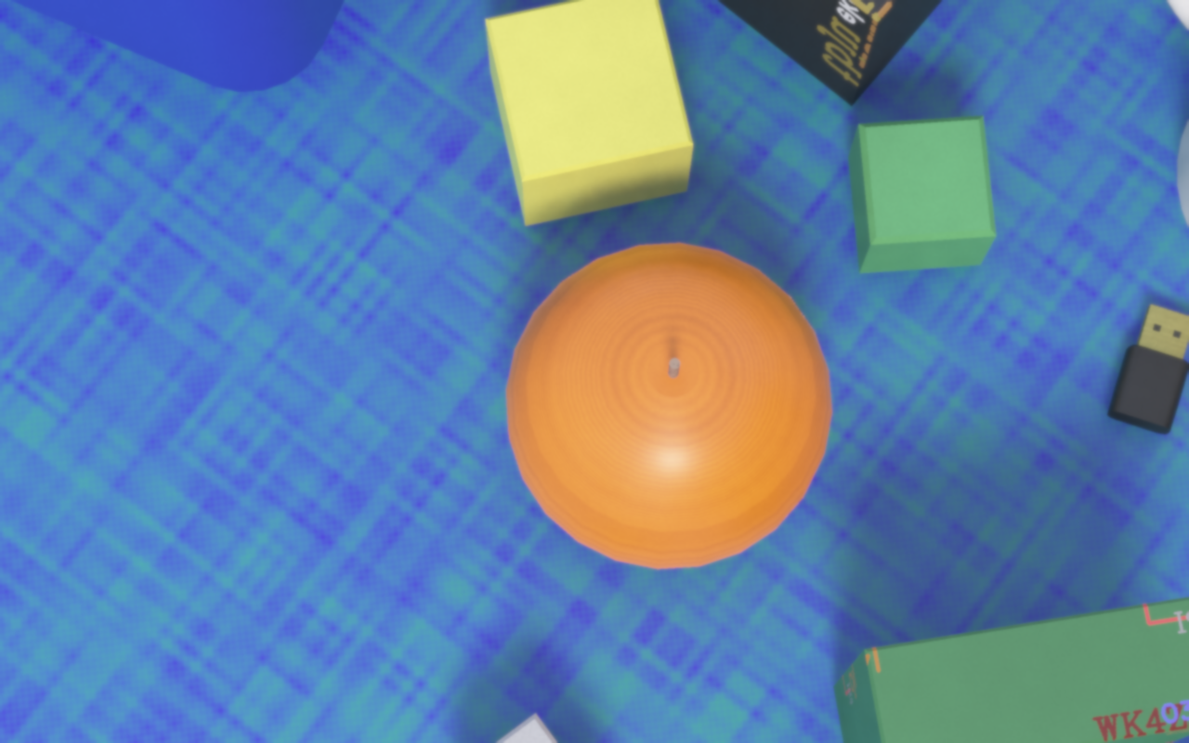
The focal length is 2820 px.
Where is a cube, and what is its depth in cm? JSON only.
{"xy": [921, 194], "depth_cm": 70.1}
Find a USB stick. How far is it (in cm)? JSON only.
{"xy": [1153, 372], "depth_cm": 71.5}
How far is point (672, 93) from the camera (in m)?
0.695
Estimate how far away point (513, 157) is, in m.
0.714
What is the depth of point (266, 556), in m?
0.713
